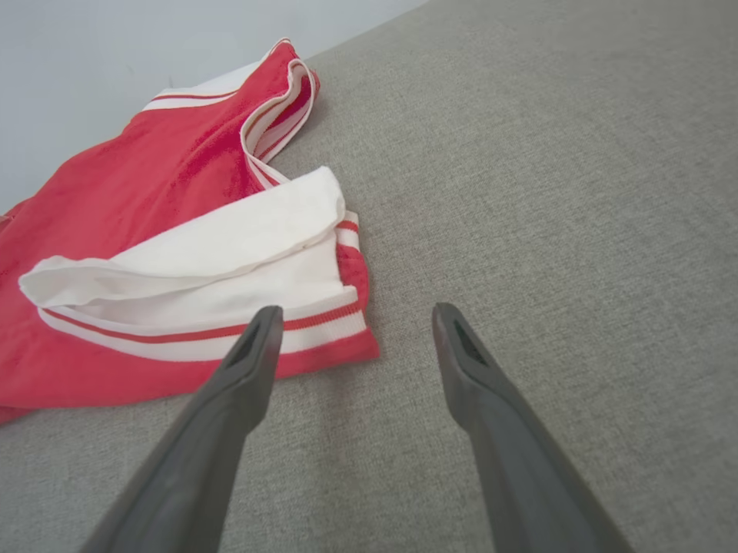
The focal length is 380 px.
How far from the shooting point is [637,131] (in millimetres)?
162

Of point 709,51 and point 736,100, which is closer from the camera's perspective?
point 736,100

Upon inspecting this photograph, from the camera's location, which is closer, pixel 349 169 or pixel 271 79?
pixel 349 169

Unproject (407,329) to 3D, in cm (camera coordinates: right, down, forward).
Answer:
(1.4, 2.0, 13.9)

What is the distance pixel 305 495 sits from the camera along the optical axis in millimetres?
117

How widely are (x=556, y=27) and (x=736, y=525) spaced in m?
0.27

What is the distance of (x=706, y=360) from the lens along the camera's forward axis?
0.10m

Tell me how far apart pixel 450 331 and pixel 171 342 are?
121 mm

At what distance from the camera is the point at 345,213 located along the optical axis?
0.17 meters

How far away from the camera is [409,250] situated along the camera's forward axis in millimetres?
159

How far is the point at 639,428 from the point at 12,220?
1.212 feet

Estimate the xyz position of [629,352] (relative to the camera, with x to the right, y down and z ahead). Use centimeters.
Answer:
(8.0, 2.3, 11.2)

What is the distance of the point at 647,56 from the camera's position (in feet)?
0.63

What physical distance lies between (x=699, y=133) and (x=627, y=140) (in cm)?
2.7

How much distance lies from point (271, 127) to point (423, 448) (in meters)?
0.20

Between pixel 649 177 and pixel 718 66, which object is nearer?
pixel 649 177

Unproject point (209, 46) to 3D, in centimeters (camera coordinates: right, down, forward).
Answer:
(-20.0, -28.9, 48.3)

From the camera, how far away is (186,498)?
0.06 m

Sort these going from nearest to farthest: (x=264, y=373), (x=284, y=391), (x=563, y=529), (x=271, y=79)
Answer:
(x=563, y=529)
(x=264, y=373)
(x=284, y=391)
(x=271, y=79)

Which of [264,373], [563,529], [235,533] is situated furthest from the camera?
[235,533]

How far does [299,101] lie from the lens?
241 millimetres

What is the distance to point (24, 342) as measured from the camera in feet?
0.62

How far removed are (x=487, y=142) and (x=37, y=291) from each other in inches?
8.37
